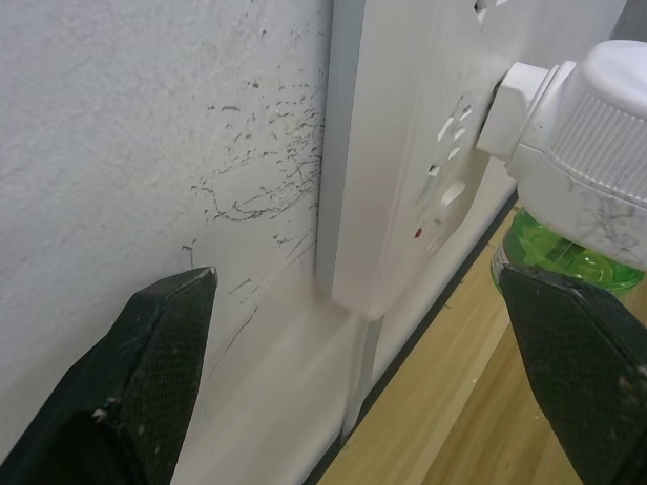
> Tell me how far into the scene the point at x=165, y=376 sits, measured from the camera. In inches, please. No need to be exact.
3 inches
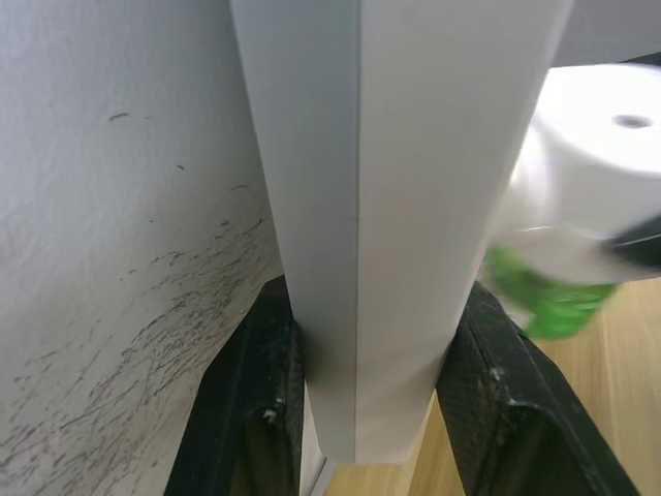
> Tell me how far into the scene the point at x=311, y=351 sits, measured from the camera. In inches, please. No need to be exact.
3 inches
